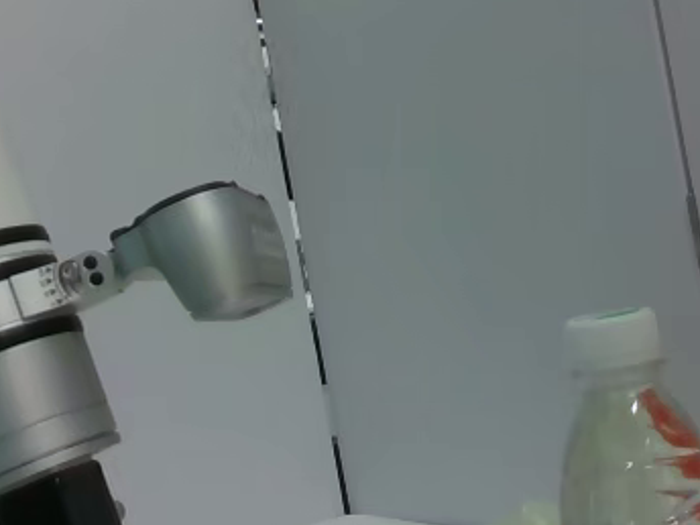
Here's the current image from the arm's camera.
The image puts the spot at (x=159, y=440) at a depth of 937 mm.
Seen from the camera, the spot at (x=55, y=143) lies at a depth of 912 mm.
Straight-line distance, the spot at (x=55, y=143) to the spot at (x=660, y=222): 454 mm.
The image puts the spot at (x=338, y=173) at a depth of 944 mm.
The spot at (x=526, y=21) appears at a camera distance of 753 mm.
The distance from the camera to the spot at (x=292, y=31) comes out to 965 mm.
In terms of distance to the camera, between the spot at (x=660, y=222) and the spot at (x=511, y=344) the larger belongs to the spot at (x=511, y=344).
